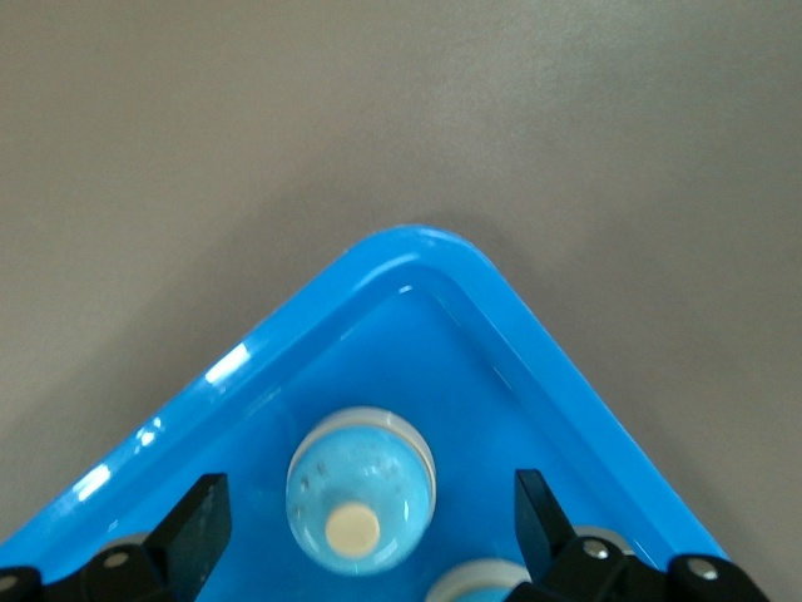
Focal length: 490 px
What's the range from the camera to the blue bell?
A: 177 mm
B: 276 mm
A
gripper aperture needed for the blue bell?
A: 58 mm
B: 15 mm
C: 30 mm
A
